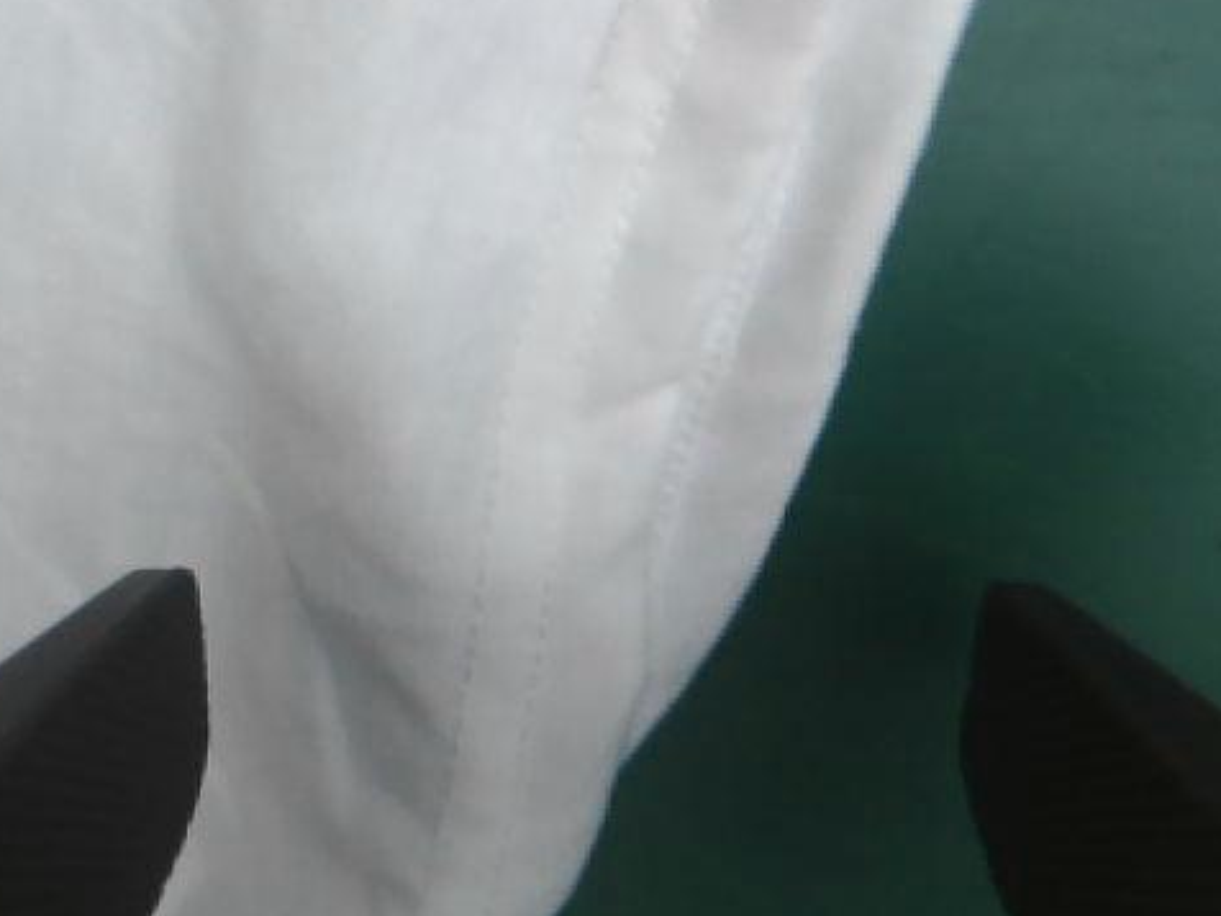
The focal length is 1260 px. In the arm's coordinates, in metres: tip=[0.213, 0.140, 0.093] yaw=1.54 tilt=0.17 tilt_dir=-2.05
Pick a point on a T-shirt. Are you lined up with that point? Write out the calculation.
T-shirt: pixel (273, 239)
Spot straight below the gripper: (602, 611)
Error right in the picture ≈ -0.035 m
Error up in the picture ≈ 0.038 m
Picture right, in the arm's axes = (cos(yaw), sin(yaw)) = (cos(1.54), sin(1.54)) = (0.031, 1.000)
Picture up, in the arm's axes = (-sin(yaw), cos(yaw)) = (-1.000, 0.031)
Move = error right * picture right + error up * picture up = -0.035 * (0.031, 1.000) + 0.038 * (-1.000, 0.031) = (-0.039, -0.034) m
Target = tip + move = (0.213, 0.140) + (-0.039, -0.034) = (0.174, 0.106) m
Distance to move = sqrt((-0.039)^2 + (-0.034)^2) = 0.052 m
Lined up (within 0.02 m)? 0.052 >= 0.02, so no
